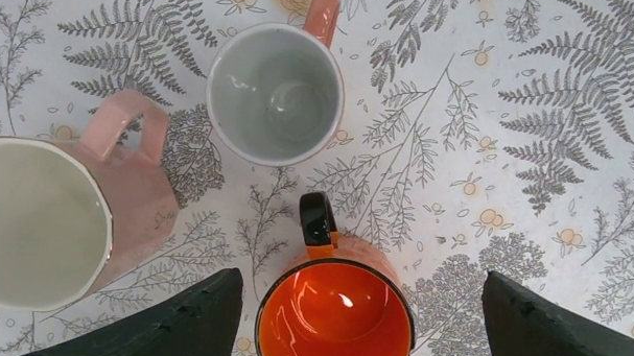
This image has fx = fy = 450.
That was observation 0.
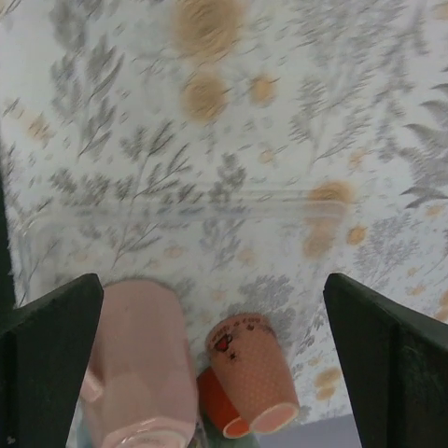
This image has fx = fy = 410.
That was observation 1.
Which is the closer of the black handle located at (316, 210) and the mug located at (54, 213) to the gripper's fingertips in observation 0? black handle
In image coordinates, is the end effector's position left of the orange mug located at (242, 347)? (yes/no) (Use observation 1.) yes
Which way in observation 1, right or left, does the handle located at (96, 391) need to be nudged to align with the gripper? right
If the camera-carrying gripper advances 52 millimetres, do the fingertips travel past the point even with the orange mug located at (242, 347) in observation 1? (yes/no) no
